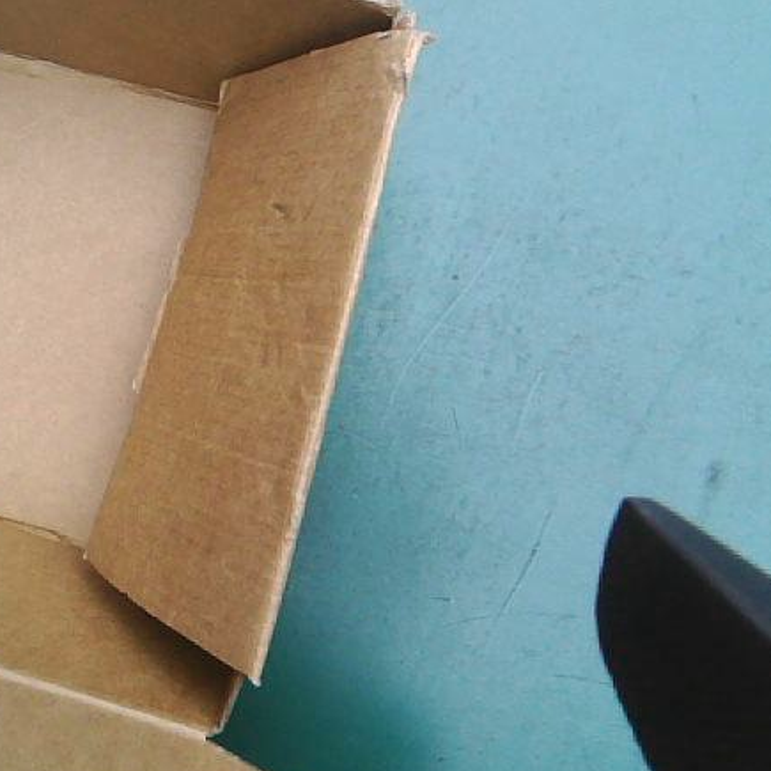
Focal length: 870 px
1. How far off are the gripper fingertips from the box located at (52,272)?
Approximately 24.3 cm
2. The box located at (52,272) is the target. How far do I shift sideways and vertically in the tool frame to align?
Left 9.2 cm, then down 2.8 cm
